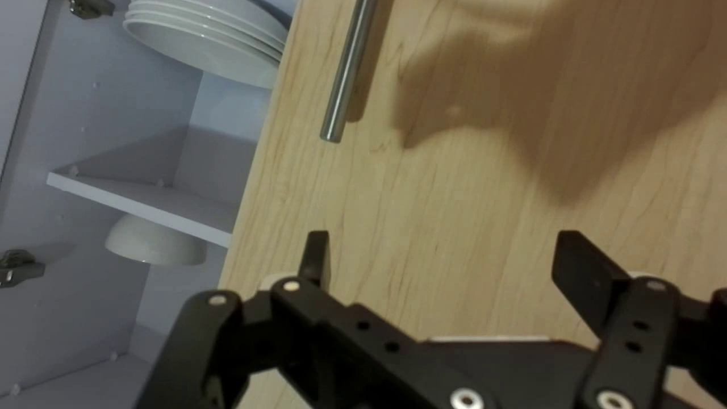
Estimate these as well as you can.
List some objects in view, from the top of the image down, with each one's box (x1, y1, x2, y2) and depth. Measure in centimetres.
- white plate: [123, 16, 277, 89]; 55.2 cm
- white bowl: [105, 214, 206, 266]; 57.1 cm

